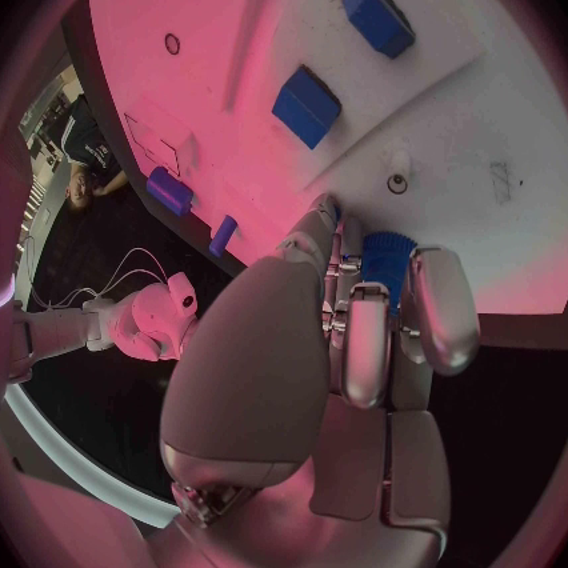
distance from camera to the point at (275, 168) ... 11.4 centimetres
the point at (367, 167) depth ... 8.1 centimetres
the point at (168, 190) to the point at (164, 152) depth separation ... 6.5 centimetres
